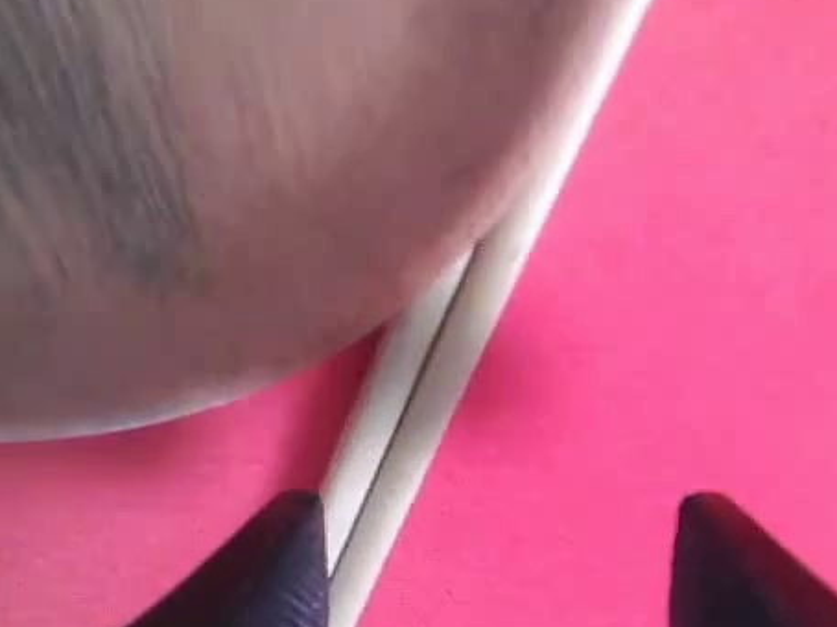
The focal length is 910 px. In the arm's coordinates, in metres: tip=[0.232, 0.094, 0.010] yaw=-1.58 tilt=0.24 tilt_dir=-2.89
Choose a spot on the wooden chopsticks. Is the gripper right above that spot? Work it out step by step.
Wooden chopsticks: pixel (465, 314)
Going straight down, the gripper lands at: (497, 459)
Gap right in the image ≈ -0.005 m
Gap up in the image ≈ 0.026 m
Image right, in the arm's axes = (cos(yaw), sin(yaw)) = (cos(-1.58), sin(-1.58)) = (-0.009, -1.000)
Image up, in the arm's axes = (-sin(yaw), cos(yaw)) = (1.000, -0.009)
Move = gap right × image right + gap up × image up = -0.005 × (-0.009, -1.000) + 0.026 × (1.000, -0.009) = (0.026, 0.005) m
New position = tip + move = (0.232, 0.094) + (0.026, 0.005) = (0.258, 0.099) m
Length of the move = √(0.026² + 0.005²) = 0.026 m
Lined up (within 0.02 m)? 0.026 ≥ 0.02, so no
